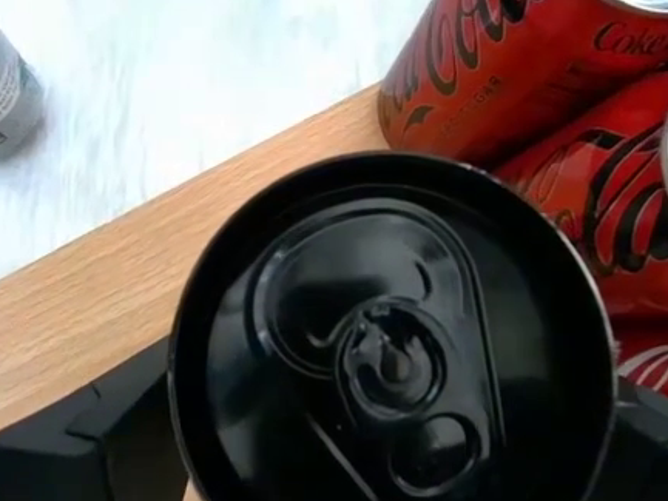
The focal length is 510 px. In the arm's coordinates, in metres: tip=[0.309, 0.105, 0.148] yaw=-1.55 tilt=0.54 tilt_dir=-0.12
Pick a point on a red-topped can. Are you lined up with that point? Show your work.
Red-topped can: at (662, 181)
Spot straight below the gripper: (350, 351)
Error right in the image ≈ 0.069 m
Error up in the image ≈ 0.037 m
Image right, in the arm's axes = (cos(yaw), sin(yaw)) = (cos(-1.55), sin(-1.55)) = (0.021, -1.000)
Image up, in the arm's axes = (-sin(yaw), cos(yaw)) = (1.000, 0.021)
Move = error right * image right + error up * image up = 0.069 * (0.021, -1.000) + 0.037 * (1.000, 0.021) = (0.038, -0.068) m
Target = tip + move = (0.309, 0.105) + (0.038, -0.068) = (0.347, 0.037) m
Length of the move = sqrt(0.038^2 + (-0.068)^2) = 0.078 m
Lined up (within 0.02 m)? 0.078 >= 0.02, so no
